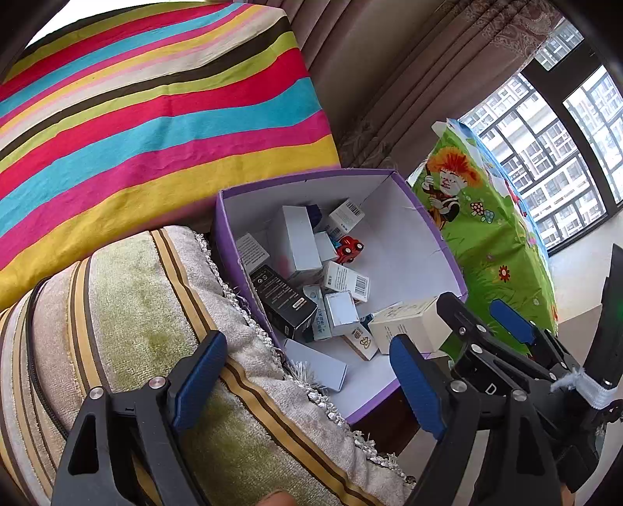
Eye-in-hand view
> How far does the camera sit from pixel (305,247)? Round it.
28 cm
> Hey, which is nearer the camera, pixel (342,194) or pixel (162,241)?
Pixel (162,241)
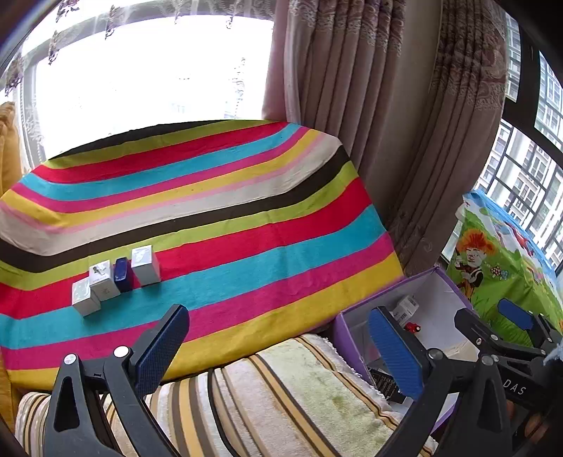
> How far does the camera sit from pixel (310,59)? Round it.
43 cm
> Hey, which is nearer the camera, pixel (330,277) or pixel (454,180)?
Pixel (330,277)
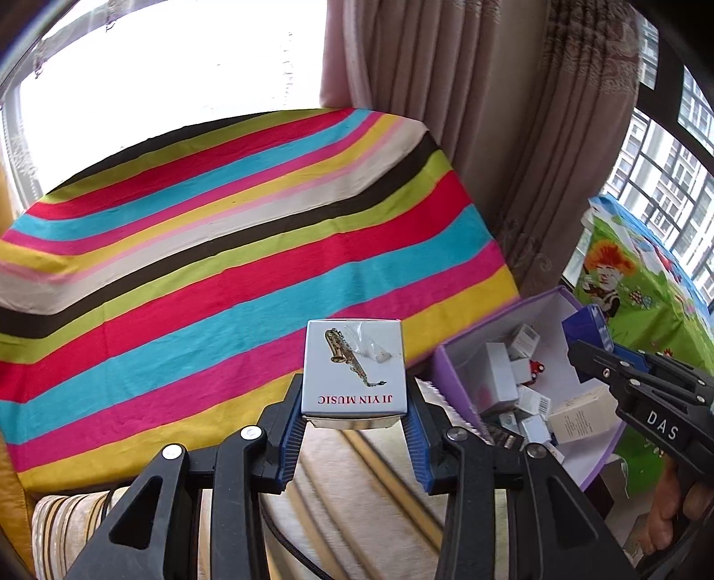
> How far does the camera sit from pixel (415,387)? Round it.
10 cm
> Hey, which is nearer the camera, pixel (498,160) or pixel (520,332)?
Pixel (520,332)
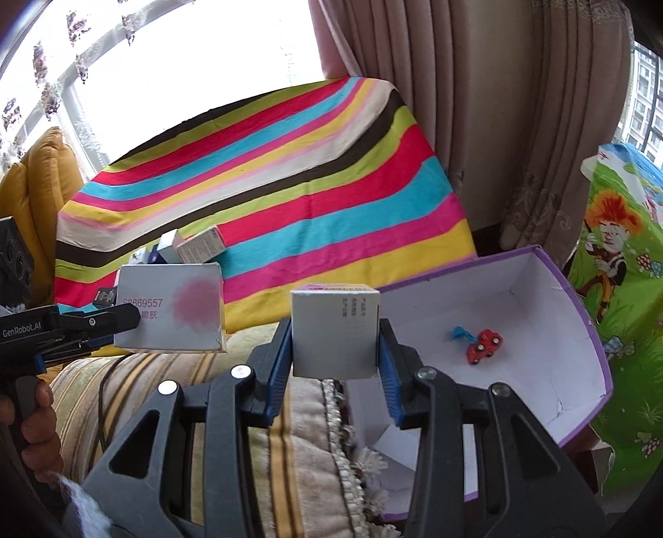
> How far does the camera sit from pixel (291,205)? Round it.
41 cm
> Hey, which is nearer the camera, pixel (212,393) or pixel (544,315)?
Pixel (212,393)
